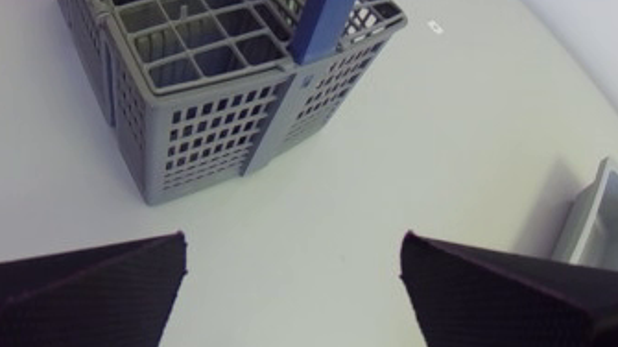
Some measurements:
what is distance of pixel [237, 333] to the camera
0.228 m

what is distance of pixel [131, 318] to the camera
0.076 m

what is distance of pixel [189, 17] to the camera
0.161 m

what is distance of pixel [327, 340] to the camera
0.244 m

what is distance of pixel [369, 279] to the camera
0.273 m

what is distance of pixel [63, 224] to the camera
0.217 m

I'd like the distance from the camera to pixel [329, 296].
0.258 m

